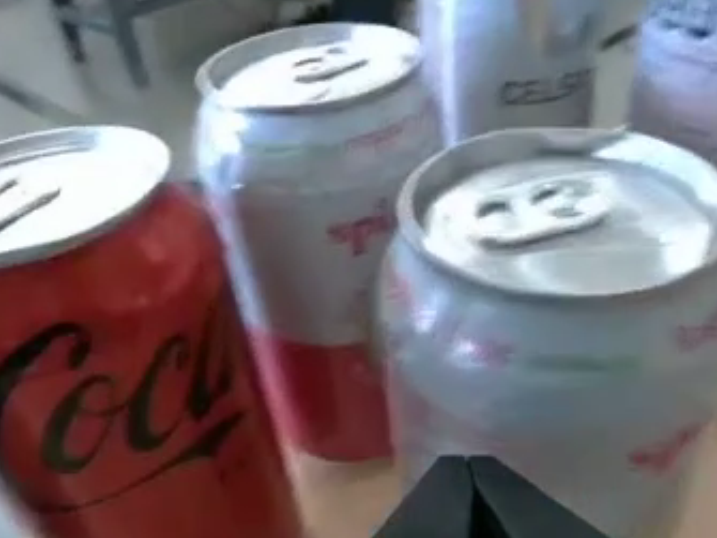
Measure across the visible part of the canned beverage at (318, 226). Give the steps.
Physical size ≈ 12.4 cm
Endpoints: (318, 26), (318, 455)
Apparent size = 455 - 26 = 429 px
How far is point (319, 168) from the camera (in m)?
0.16
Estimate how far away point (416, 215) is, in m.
0.12
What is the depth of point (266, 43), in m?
0.18
